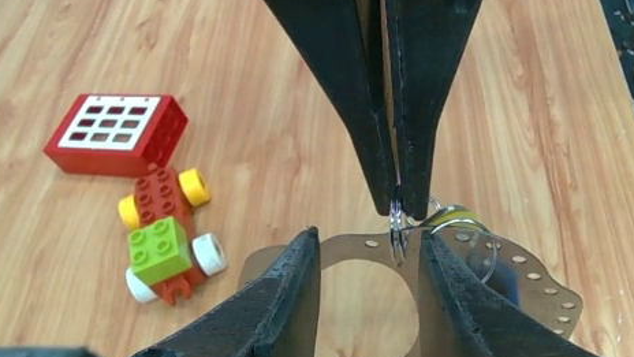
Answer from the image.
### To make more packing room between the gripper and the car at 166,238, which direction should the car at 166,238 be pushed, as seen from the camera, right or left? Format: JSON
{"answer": "left"}

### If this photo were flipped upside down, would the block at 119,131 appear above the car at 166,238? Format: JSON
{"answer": "no"}

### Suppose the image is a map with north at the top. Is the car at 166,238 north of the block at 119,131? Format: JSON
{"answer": "no"}

